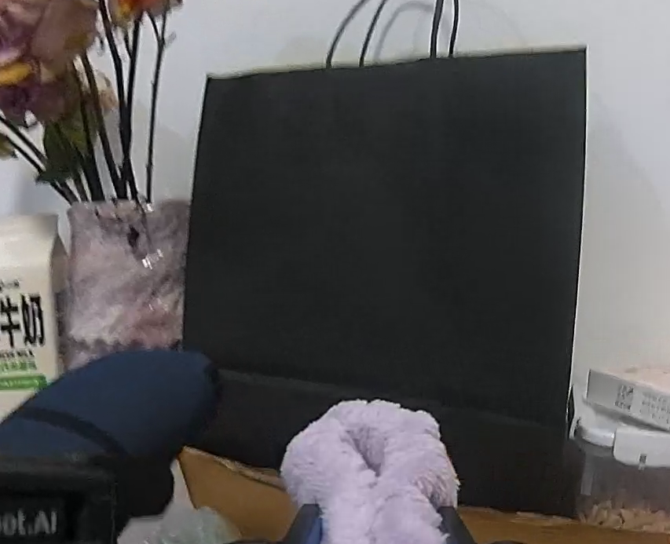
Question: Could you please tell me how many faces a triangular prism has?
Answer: Five faces

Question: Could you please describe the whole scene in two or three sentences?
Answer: A large paper bag with thin looped handles stands upright against a pale wall, with flowers in a marbled-looking vase and a milk carton to its left. On the right is a clear plastic container with a small box resting on it. In the foreground, a fluffy, looped object is at the gripper, and a dark blue padded item is at the lower left.

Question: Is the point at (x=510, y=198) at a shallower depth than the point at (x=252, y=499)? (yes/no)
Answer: Yes.

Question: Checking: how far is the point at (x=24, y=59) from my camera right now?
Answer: Approx. 0.319m.

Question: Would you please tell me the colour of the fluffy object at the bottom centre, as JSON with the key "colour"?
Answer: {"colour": "light purple"}

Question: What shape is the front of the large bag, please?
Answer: Roughly rectangular

